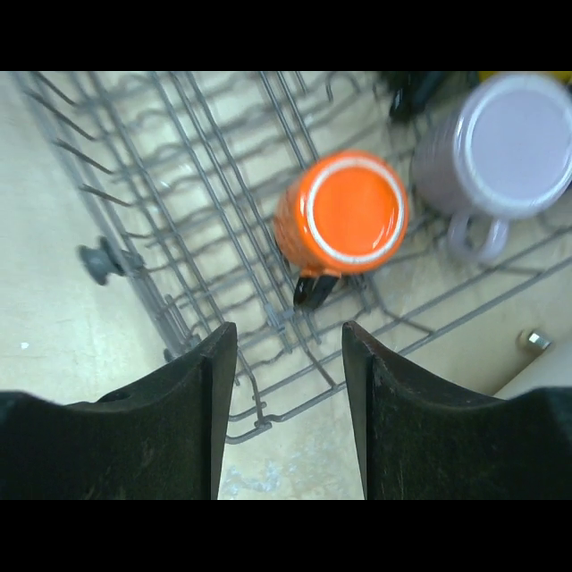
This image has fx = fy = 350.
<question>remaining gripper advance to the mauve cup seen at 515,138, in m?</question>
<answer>About 0.159m</answer>
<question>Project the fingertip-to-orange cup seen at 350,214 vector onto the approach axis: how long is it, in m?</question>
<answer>About 0.106m</answer>
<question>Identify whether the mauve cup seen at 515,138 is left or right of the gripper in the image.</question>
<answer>Right</answer>
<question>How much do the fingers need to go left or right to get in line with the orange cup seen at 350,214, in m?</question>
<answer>Right: 0.041m</answer>
